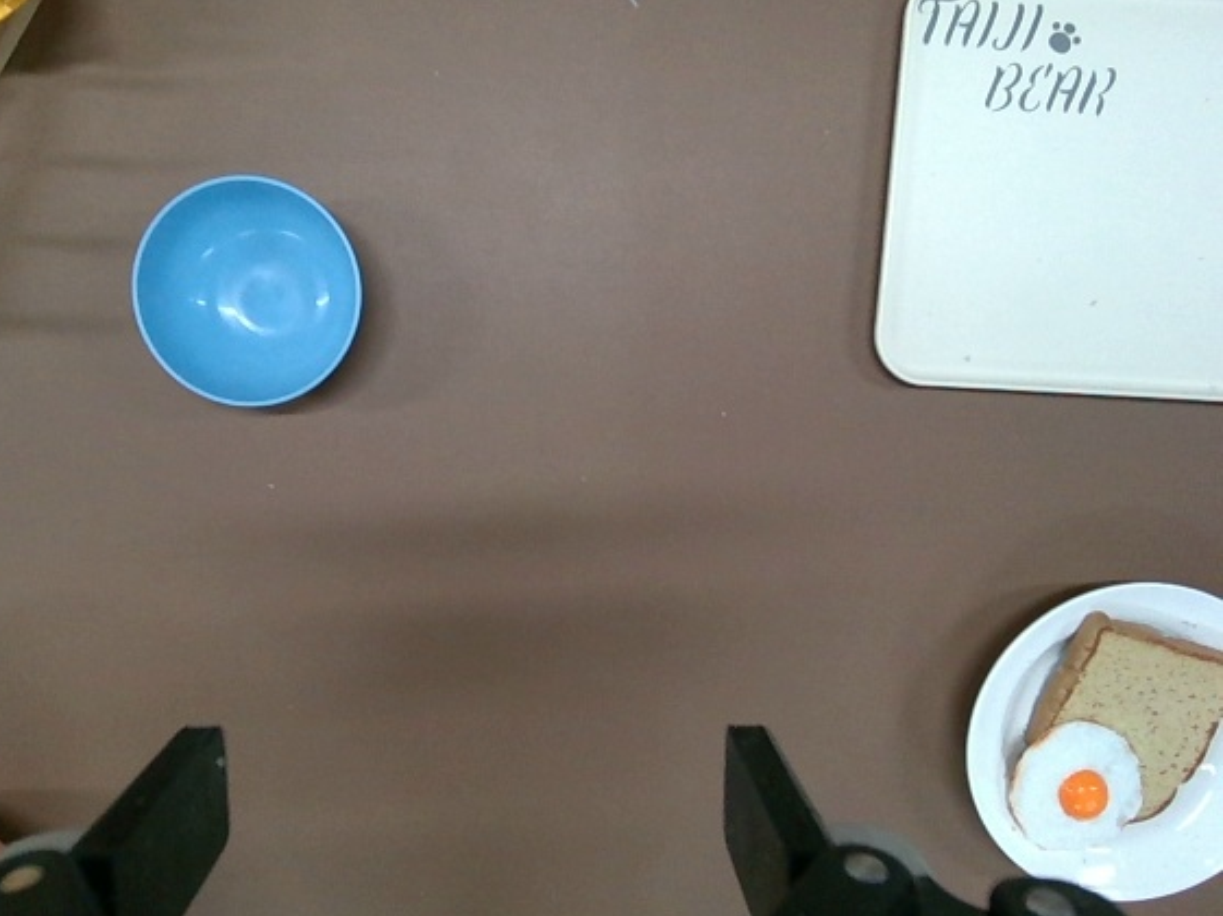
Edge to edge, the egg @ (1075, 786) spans eight centimetres.
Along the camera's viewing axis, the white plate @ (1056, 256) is fifty-five centimetres out.
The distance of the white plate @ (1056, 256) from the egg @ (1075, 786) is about thirty-five centimetres.
